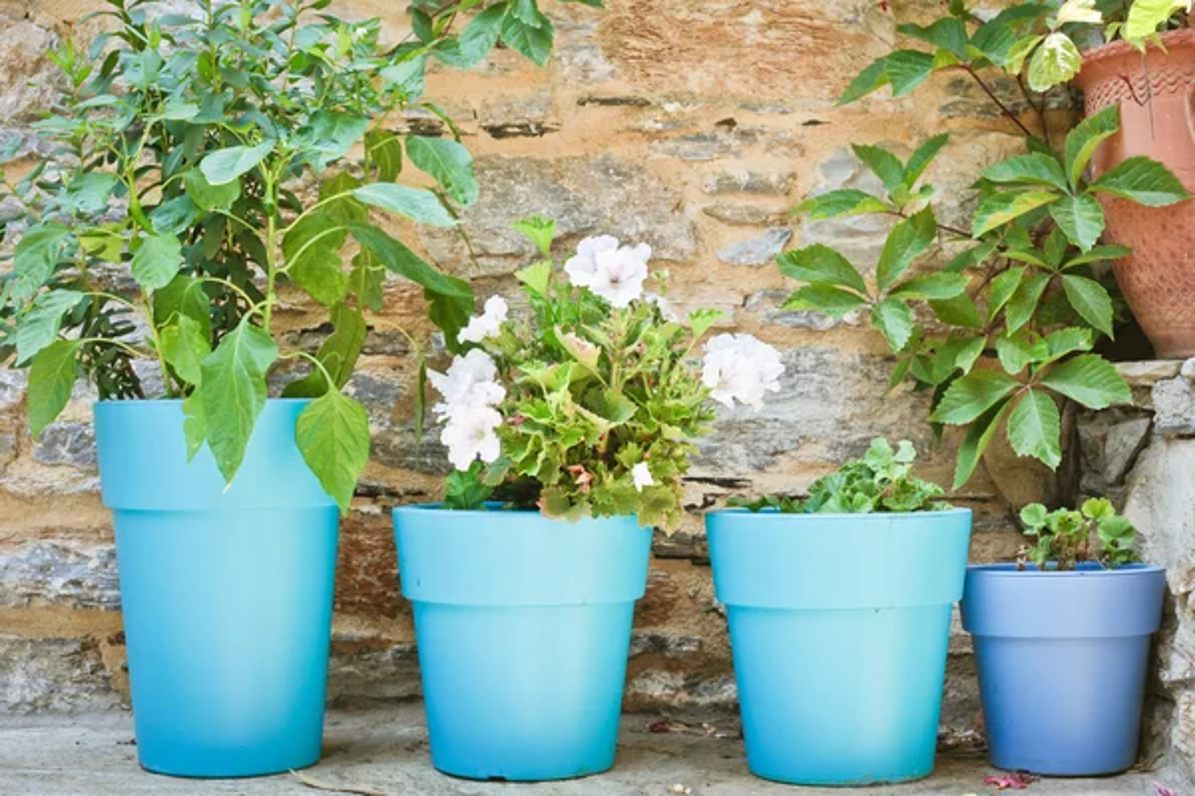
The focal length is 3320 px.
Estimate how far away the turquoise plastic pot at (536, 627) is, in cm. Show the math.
Opposite edges: (521, 510), (521, 781)
Real span ~ 25.3 cm
Span in the image = 781 - 510 = 271 px
Distance from the camera = focal length * real span / span in the image = 3320 * 25.3 / 271 = 309.9 cm
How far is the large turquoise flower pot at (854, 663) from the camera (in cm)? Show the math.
Opposite edges: (837, 514), (837, 785)
Real span ~ 25.4 cm
Span in the image = 785 - 514 = 271 px
Distance from the camera = focal length * real span / span in the image = 3320 * 25.4 / 271 = 311.2 cm
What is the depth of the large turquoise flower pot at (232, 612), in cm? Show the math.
Opposite edges: (176, 399), (216, 777)
Real span ~ 35.3 cm
Span in the image = sqrt((216 - 176)**2 + (777 - 399)**2) = 380 px
Distance from the camera = focal length * real span / span in the image = 3320 * 35.3 / 380 = 308.4 cm
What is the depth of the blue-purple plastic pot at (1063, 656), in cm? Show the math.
Opposite edges: (1079, 562), (1078, 777)
Real span ~ 20.4 cm
Span in the image = sqrt((1079 - 1078)**2 + (777 - 562)**2) = 215 px
Distance from the camera = focal length * real span / span in the image = 3320 * 20.4 / 215 = 315.0 cm
